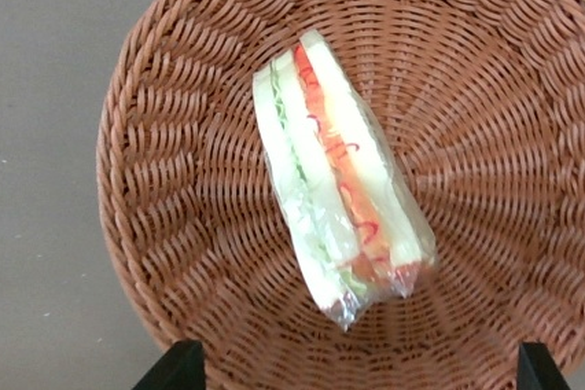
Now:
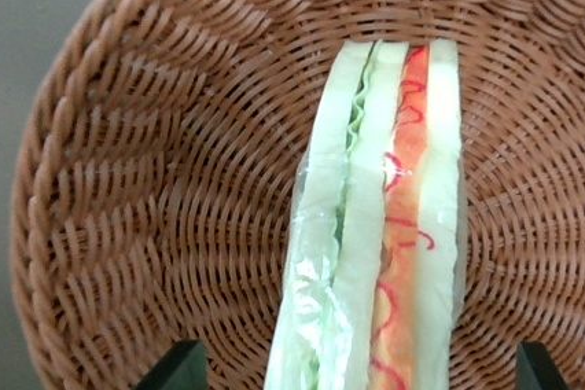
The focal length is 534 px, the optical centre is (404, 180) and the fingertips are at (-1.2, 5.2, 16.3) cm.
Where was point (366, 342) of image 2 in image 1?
[346, 218]
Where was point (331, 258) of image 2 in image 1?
[303, 191]
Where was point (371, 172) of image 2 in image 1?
[304, 133]
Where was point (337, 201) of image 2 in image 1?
[293, 160]
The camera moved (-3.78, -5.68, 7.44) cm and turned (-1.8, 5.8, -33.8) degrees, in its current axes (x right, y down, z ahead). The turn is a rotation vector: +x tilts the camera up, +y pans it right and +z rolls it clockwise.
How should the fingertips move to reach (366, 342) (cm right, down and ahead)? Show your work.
Match in image 1: (346, 218)
Lens distortion: small
Without the rotation = (346, 218) rotated by (1.8, -5.8, 33.8) degrees = (287, 148)
Shift in y = 148 - 342 = -194 px
Pixels from centre = 148 - 180 = -32 px
Depth = (focal length · move down - pixels from centre · move ahead) / shift = (534 · (-5.68) - (-32) · 7.44) / (-194) = (-3033.12 - (-238.08)) / (-194) = -2795.04 / (-194) = 14.4 cm
Right of the camera = (x - centre x) · depth / focal length = (366 - 404) · 14.4 / 534 = -1.0 cm
Down from the camera = (y - centre y) · depth / focal length = (342 - 180) · 14.4 / 534 = 4.4 cm
From the fingertips = (right, down, depth) - fingertips = (-1.0, 4.4, 14.4) - (-1.2, 5.2, 16.3) = (0.2, -0.8, -1.9) cm
Would the fingertips close on that exact spot? maybe
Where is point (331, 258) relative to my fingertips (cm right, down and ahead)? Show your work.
Match in image 1: (303, 191)
Lens distortion: small
Without the rotation = (303, 191) rotated by (1.8, -5.8, 33.8) degrees = (265, 100)
Shift in y = 100 - 258 = -158 px
Pixels from centre = 100 - 180 = -80 px
Depth = (focal length · move down - pixels from centre · move ahead) / shift = (534 · (-5.68) - (-80) · 7.44) / (-158) = (-3033.12 - (-595.2)) / (-158) = -2437.92 / (-158) = 15.4 cm
Right of the camera = (x - centre x) · depth / focal length = (331 - 404) · 15.4 / 534 = -2.1 cm
Down from the camera = (y - centre y) · depth / focal length = (258 - 180) · 15.4 / 534 = 2.2 cm
From the fingertips = (right, down, depth) - fingertips = (-2.1, 2.2, 15.4) - (-1.2, 5.2, 16.3) = (-0.9, -3.0, -0.9) cm
Would the fingertips close on that exact spot? no
